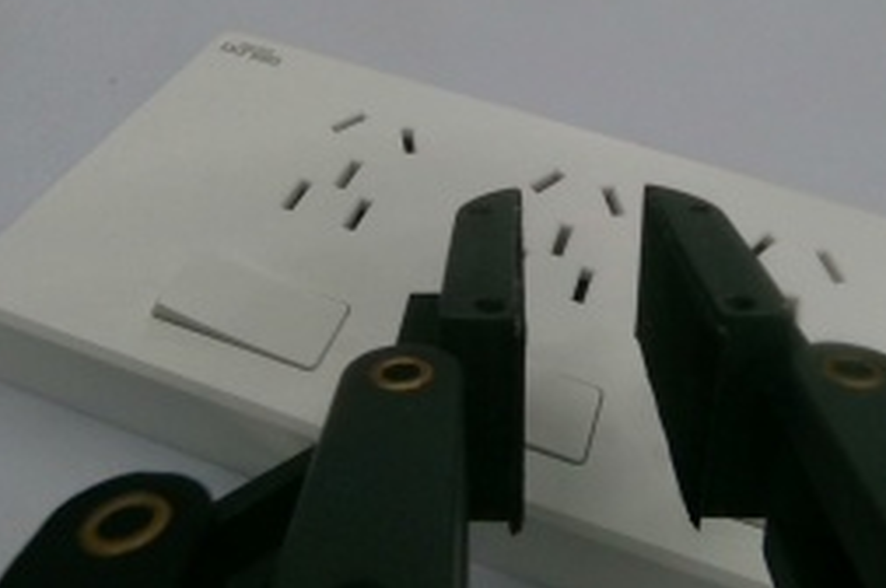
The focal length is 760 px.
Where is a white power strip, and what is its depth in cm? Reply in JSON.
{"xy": [208, 271], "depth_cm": 12.9}
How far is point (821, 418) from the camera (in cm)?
6.4
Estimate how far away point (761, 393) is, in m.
0.075
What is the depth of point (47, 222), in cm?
13.4
